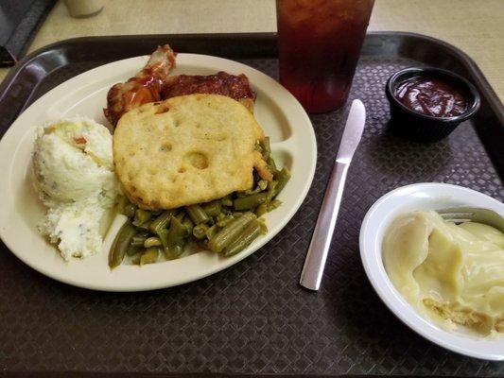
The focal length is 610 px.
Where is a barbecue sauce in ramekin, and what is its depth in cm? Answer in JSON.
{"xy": [431, 96], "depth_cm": 52.1}
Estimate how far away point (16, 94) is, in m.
0.588
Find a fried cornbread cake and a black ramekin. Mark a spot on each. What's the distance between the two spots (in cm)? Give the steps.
Fried cornbread cake: pixel (185, 151), depth: about 47.5 cm
Black ramekin: pixel (420, 120), depth: about 50.7 cm
Gap in the image plane: about 19.5 cm
Depth gap = 50.7 - 47.5 = 3.2 cm
Total distance = sqrt(gap in the image plane^2 + depth gap^2) = sqrt(19.5^2 + 3.2^2) = 19.8 cm
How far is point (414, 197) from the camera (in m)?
0.451
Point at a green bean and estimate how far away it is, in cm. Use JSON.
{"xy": [230, 232], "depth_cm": 43.7}
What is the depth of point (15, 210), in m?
0.466
